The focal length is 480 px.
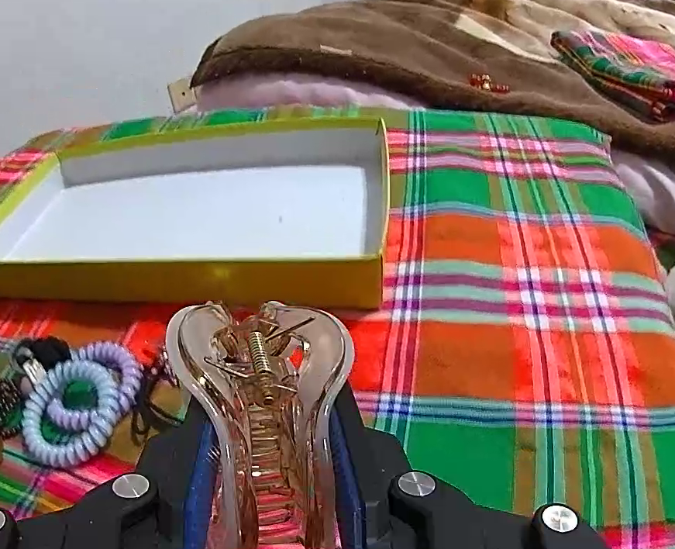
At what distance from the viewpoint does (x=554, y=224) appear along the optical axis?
0.883 feet

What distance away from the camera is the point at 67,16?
860 mm

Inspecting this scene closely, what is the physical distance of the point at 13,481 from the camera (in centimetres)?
16.5

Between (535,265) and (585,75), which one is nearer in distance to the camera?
(535,265)

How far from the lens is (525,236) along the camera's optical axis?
264mm

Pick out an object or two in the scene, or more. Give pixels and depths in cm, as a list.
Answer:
- box [179,282]: 23.6 cm
- brown blanket [504,65]: 56.9 cm

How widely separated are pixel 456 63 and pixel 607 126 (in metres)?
0.218

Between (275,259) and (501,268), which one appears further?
(501,268)

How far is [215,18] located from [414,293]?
133.1cm

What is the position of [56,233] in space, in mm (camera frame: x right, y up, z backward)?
(-209, 32, -312)

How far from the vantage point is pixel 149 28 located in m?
1.072

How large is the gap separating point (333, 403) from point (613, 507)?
0.128m

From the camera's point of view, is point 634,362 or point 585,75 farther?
point 585,75

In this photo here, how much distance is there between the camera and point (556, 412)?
177mm

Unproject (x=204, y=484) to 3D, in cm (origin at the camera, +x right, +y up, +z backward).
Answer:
(-2.3, -3.9, -7.9)

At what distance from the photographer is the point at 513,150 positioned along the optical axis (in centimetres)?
33.9

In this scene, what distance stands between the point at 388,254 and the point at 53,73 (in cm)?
102.5

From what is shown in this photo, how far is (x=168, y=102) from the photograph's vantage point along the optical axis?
3.982 feet
